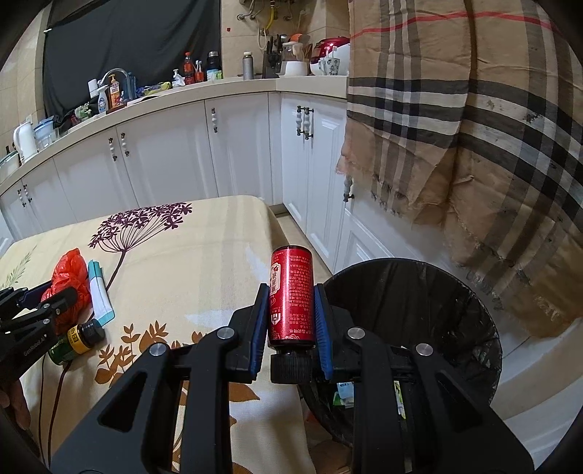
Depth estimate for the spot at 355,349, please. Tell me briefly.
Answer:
Around 7.2 centimetres.
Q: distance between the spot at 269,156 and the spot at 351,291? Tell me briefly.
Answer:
Approximately 94.1 centimetres.
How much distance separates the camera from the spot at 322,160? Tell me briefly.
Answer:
Roughly 71.9 centimetres.
